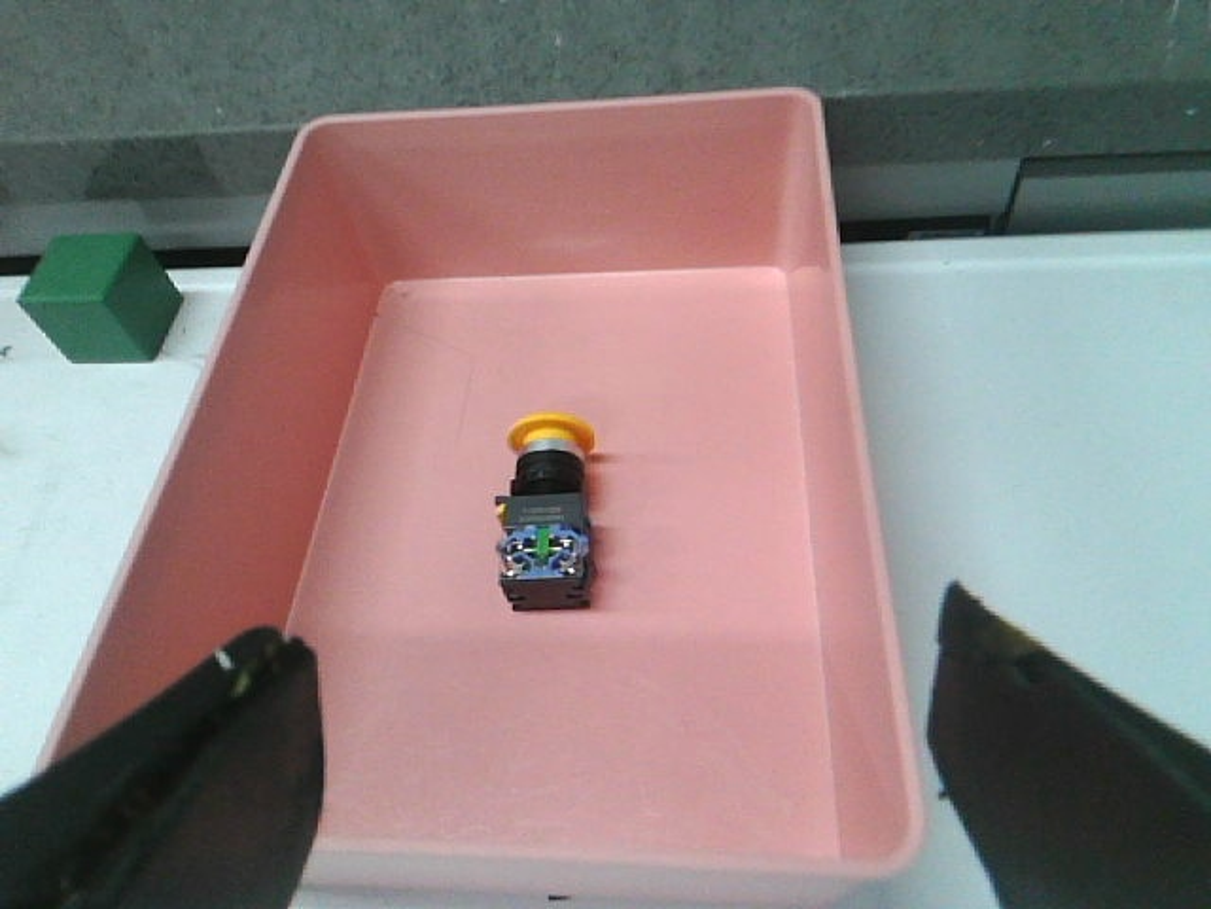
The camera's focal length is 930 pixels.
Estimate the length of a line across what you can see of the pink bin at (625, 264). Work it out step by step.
Physical size: about 23.4 cm
Edge pixels: (137, 536), (870, 492)
Size in pixels = sqrt((870 - 137)^2 + (536 - 492)^2) = 734 px
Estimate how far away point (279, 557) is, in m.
0.385
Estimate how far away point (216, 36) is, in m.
0.512
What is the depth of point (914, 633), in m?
0.364
